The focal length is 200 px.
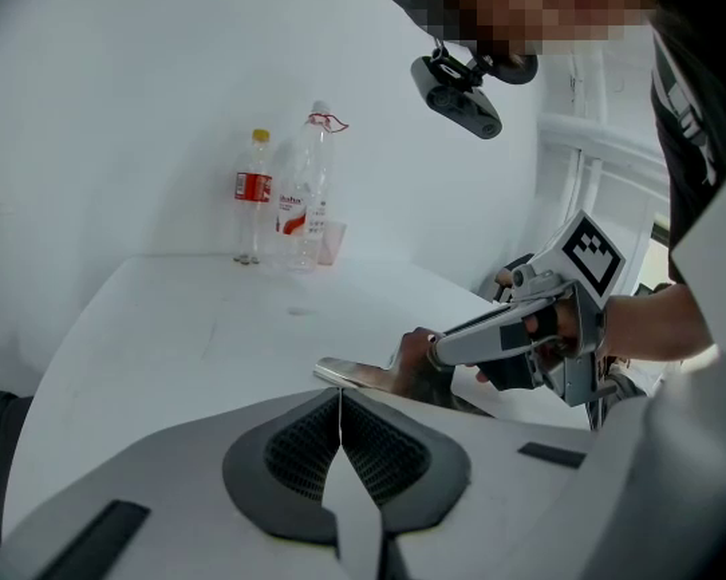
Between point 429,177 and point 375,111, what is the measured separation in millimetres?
291

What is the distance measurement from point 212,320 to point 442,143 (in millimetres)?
798

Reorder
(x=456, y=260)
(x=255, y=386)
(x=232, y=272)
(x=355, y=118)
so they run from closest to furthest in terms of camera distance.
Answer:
1. (x=255, y=386)
2. (x=232, y=272)
3. (x=355, y=118)
4. (x=456, y=260)

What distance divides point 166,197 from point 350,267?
0.425 m

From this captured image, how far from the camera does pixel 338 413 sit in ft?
0.314

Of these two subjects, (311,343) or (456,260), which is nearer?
(311,343)

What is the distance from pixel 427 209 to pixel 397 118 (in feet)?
1.059

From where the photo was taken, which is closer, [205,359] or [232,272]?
[205,359]

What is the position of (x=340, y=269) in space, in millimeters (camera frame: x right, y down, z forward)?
(-51, -47, 467)

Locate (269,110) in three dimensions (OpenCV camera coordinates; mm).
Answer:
(-167, -343, 281)

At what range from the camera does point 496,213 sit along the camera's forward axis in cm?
104.6

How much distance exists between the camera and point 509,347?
0.145m

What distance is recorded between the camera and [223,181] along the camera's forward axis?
0.984 feet

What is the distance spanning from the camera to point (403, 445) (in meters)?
0.065

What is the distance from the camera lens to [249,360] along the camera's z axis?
0.559 feet

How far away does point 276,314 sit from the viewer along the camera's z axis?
25.0 centimetres

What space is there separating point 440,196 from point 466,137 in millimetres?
280

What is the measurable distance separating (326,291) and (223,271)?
18.7cm

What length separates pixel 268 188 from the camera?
1.000 ft

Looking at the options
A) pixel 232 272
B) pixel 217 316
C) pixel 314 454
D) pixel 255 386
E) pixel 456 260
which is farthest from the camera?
pixel 456 260

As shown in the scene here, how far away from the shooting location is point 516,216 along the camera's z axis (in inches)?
50.84

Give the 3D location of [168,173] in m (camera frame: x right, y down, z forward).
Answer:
(-0.338, -0.210, 0.231)

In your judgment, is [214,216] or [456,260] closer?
[214,216]
